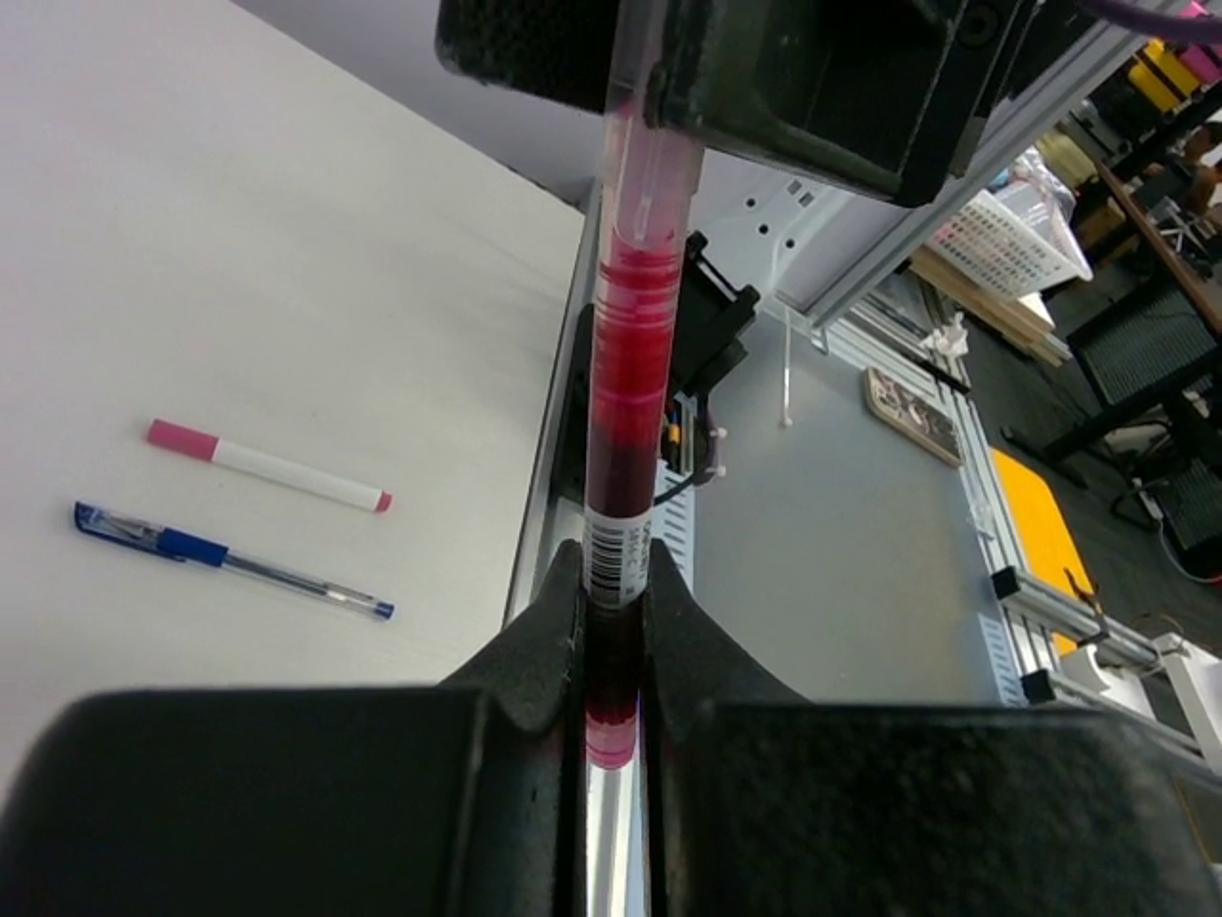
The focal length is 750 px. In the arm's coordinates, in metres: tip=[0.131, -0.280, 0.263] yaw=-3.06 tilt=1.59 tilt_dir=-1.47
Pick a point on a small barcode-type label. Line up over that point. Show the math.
Small barcode-type label: at (617, 543)
Going straight down, the gripper lands at: (314, 846)
Offset right in the image ≈ -0.017 m, after correcting for the viewing angle (in raw pixels, the point is right of the landing spot)
Offset up in the image ≈ -0.022 m, after correcting for the viewing angle (in raw pixels, the point is above the landing spot)
Image right, in the arm's axes = (cos(yaw), sin(yaw)) = (cos(-3.06), sin(-3.06)) = (-0.997, -0.082)
Image up, in the arm's axes = (-sin(yaw), cos(yaw)) = (0.082, -0.997)
Move = offset right × image right + offset up × image up = -0.017 × (-0.997, -0.082) + (-0.022) × (0.082, -0.997) = (0.015, 0.023) m
New position = tip + move = (0.131, -0.280) + (0.015, 0.023) = (0.146, -0.257) m
Distance to move = √(0.015² + 0.023²) = 0.027 m
Lined up before the move (within 0.02 m)? 0.027 ≥ 0.02, so no
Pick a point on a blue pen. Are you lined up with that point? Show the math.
Blue pen: at (134, 533)
Going straight down, the gripper lands at: (314, 846)
Offset right in the image ≈ -0.114 m
Offset up in the image ≈ 0.113 m
Image right, in the arm's axes = (cos(yaw), sin(yaw)) = (cos(-3.06), sin(-3.06)) = (-0.997, -0.082)
Image up, in the arm's axes = (-sin(yaw), cos(yaw)) = (0.082, -0.997)
Move = offset right × image right + offset up × image up = -0.114 × (-0.997, -0.082) + 0.113 × (0.082, -0.997) = (0.123, -0.103) m
New position = tip + move = (0.131, -0.280) + (0.123, -0.103) = (0.254, -0.383) m
Distance to move = √(0.123² + (-0.103)²) = 0.160 m
Lined up (within 0.02 m)? 0.160 ≥ 0.02, so no
